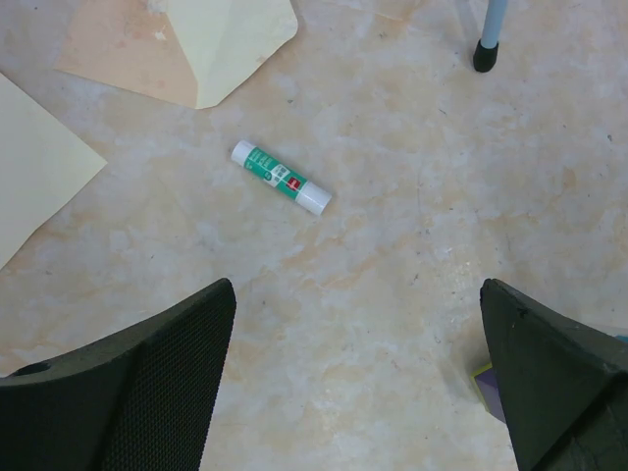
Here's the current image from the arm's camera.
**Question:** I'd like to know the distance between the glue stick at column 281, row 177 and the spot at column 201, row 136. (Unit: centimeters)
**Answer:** 7.6cm

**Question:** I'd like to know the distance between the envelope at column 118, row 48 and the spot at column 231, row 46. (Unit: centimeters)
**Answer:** 8.9cm

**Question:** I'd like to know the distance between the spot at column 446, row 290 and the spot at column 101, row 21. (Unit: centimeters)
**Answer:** 35.3cm

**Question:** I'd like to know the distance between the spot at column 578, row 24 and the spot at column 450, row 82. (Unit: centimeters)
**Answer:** 14.2cm

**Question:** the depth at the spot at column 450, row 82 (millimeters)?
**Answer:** 357mm

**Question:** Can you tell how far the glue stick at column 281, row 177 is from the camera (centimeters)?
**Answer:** 32.6cm

